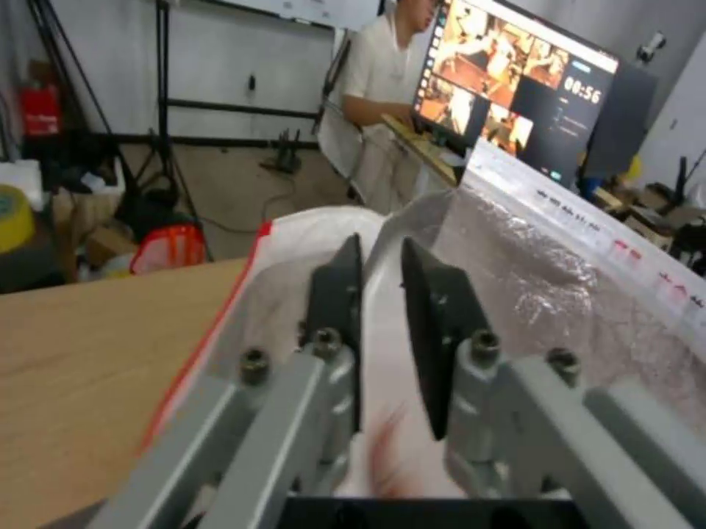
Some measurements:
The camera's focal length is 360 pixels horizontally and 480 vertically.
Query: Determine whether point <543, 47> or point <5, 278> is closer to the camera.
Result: Point <5, 278>.
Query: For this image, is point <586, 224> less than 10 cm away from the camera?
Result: No.
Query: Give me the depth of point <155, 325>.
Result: 51.3 cm.
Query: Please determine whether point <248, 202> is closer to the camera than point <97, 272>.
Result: No.
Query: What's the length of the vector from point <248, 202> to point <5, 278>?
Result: 184.8 cm.
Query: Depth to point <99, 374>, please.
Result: 43.8 cm.
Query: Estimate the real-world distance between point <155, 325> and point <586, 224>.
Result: 52.8 cm.
